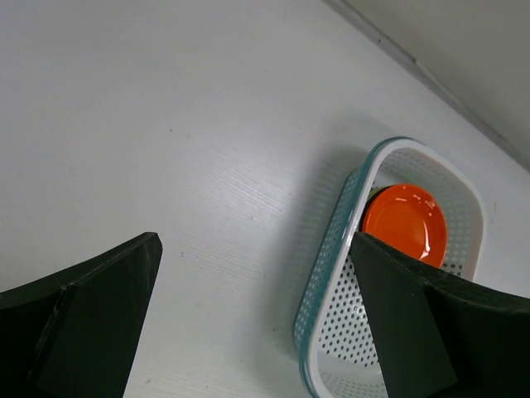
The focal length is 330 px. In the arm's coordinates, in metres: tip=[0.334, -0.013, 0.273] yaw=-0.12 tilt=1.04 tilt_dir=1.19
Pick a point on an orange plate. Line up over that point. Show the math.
Orange plate: pixel (403, 215)
Going straight down, the gripper lands at: (174, 237)
Offset right in the image: about 0.322 m
Offset up in the image: about 0.029 m
Image right, in the arm's axes = (cos(yaw), sin(yaw)) = (cos(-0.12), sin(-0.12)) = (0.993, -0.120)
Image up, in the arm's axes = (-sin(yaw), cos(yaw)) = (0.120, 0.993)
Move = offset right * image right + offset up * image up = 0.322 * (0.993, -0.120) + 0.029 * (0.120, 0.993) = (0.323, -0.010) m
Goal = tip + move = (0.334, -0.013) + (0.323, -0.010) = (0.657, -0.023) m
Distance to move = sqrt(0.323^2 + (-0.010)^2) = 0.323 m
Lined up already (within 0.02 m)? 0.323 >= 0.02, so no
